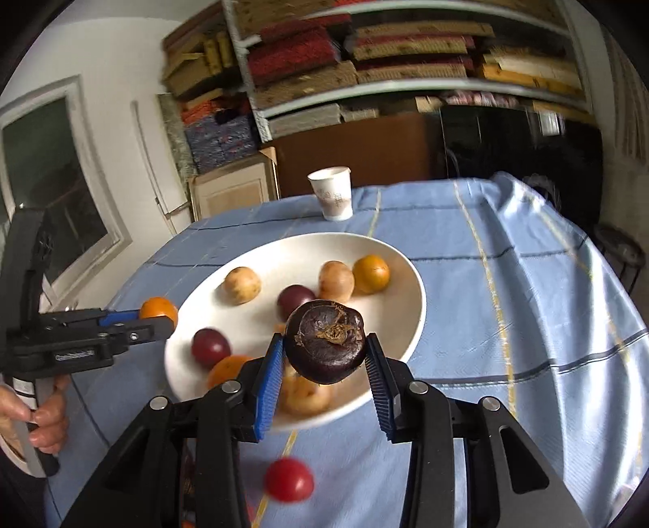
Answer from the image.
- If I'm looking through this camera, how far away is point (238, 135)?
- 128.2 centimeters
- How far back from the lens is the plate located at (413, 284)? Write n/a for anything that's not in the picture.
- 21.4 centimeters
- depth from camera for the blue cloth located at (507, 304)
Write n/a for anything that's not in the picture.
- 19.8 centimeters
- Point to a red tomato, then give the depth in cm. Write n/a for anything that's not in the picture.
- (289, 479), 10.9 centimeters
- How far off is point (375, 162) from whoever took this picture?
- 111.5 centimeters
